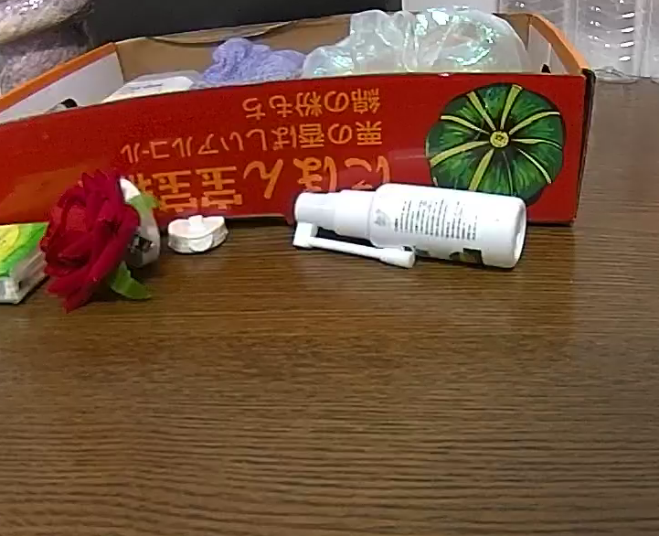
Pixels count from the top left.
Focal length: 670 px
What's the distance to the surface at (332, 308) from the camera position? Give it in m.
0.252

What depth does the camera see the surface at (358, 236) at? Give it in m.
0.286

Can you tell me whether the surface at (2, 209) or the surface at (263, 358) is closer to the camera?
surface at (263, 358)

